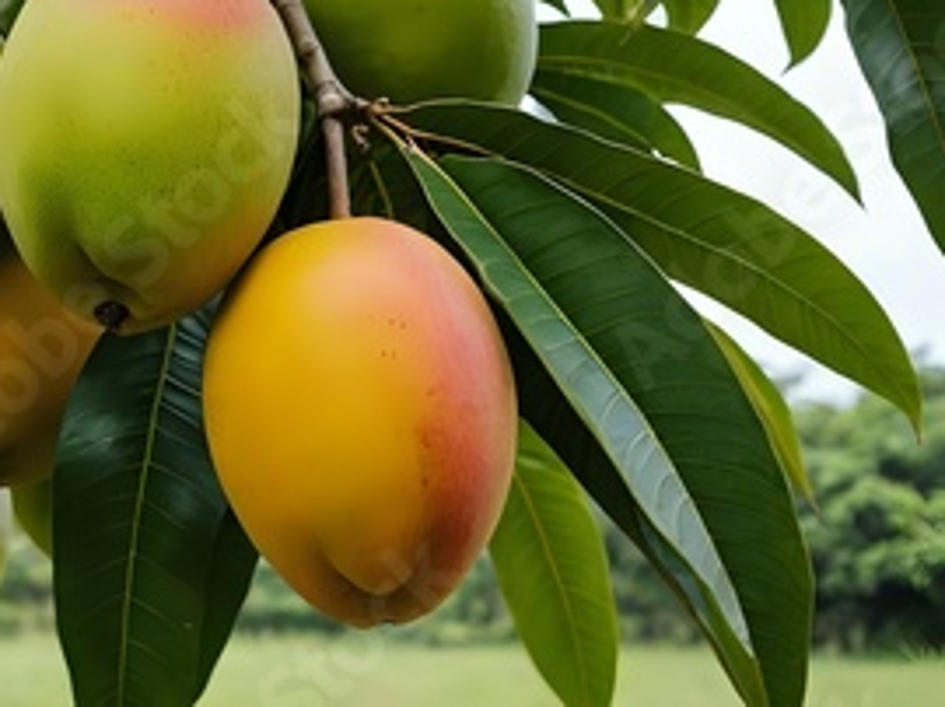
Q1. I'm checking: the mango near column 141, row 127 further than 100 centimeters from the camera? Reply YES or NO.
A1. NO

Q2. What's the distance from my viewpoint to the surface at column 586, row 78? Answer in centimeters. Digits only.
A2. 100.3

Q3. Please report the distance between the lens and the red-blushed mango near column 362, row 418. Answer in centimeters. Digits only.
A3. 70.6

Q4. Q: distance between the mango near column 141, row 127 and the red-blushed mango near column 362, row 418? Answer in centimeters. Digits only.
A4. 10.0

